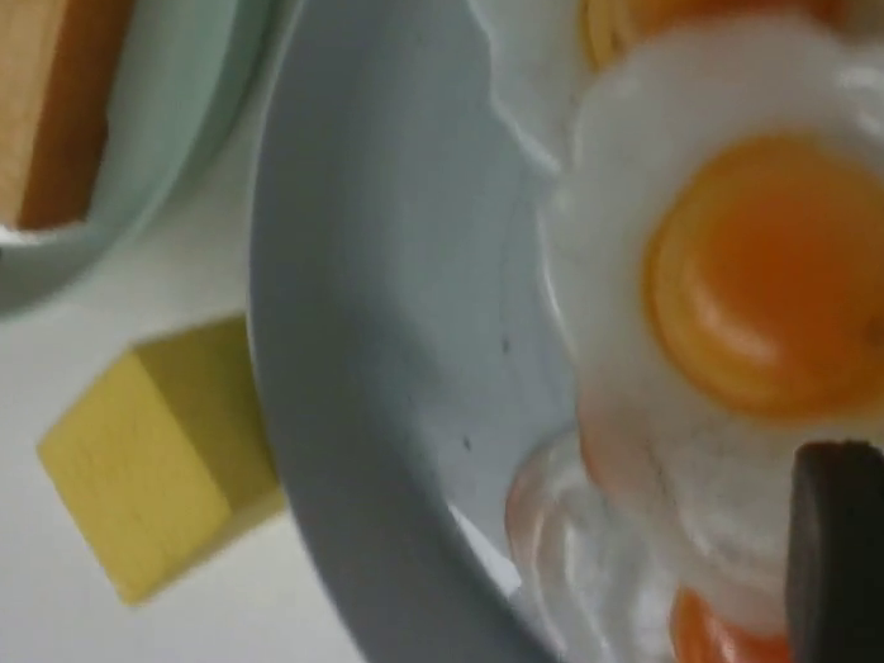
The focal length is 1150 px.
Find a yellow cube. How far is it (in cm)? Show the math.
Pixel: (152, 451)
Edges: (71, 515), (257, 402)
Span in pixels = √((257 − 71)² + (515 − 402)²) = 218 px
Actual span ≈ 4.2 cm
Depth = focal length × actual span ÷ span in pixels = 1150 × 4.2 ÷ 218 = 22.2 cm
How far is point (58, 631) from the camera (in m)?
0.279
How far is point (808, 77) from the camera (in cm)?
16.8
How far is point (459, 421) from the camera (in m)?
0.217
